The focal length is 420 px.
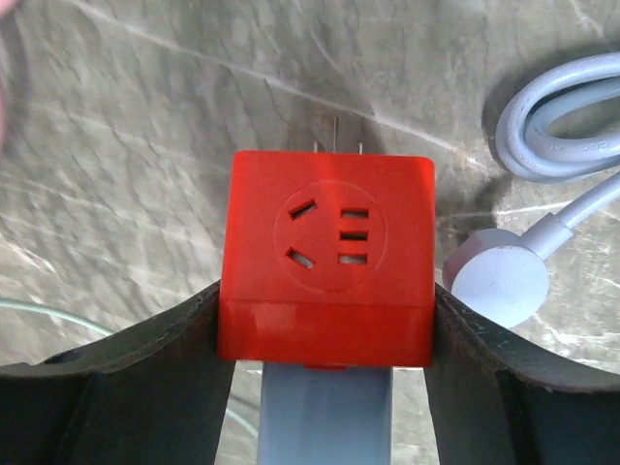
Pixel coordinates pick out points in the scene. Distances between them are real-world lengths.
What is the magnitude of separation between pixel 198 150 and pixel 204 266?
5.2 centimetres

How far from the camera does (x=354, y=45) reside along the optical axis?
0.156 meters

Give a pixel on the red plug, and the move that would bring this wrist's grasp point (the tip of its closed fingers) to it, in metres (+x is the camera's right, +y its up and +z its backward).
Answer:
[326, 258], offset (-0.003, 0.011, 0.036)

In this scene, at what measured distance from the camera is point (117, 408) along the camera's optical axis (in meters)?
0.072

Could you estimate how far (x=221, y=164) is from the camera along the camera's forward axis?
0.577 ft

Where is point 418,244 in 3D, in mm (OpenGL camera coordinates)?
(30, -3, -112)

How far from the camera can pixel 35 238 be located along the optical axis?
19.5 centimetres

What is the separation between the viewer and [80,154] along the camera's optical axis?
0.180 m

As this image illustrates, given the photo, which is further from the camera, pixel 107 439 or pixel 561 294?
pixel 561 294

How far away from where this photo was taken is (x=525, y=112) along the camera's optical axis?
0.488 feet

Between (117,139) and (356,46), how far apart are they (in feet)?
0.335

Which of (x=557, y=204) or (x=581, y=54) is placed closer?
(x=581, y=54)

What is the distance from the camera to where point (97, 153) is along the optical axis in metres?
0.179

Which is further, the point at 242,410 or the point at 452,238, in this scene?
the point at 242,410

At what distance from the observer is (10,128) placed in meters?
0.179

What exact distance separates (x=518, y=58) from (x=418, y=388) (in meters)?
0.157

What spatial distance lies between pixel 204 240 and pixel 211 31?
0.276 ft

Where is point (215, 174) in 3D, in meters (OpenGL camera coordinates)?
(-0.039, 0.024, -0.178)
